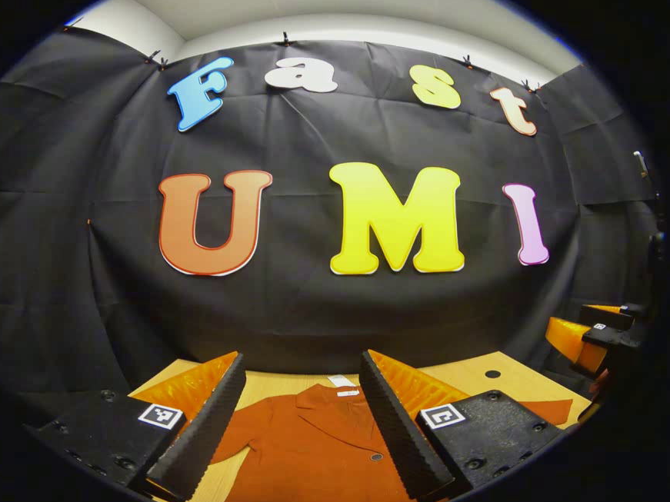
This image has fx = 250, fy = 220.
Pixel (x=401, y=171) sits 592 mm from the camera.
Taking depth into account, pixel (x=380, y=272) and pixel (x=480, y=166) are 479 mm apart.
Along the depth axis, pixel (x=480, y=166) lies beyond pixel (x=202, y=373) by 502 mm.
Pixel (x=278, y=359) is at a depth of 580 mm.
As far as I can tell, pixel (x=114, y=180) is 492 mm from the camera.
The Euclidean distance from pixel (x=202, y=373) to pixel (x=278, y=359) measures 546 mm.
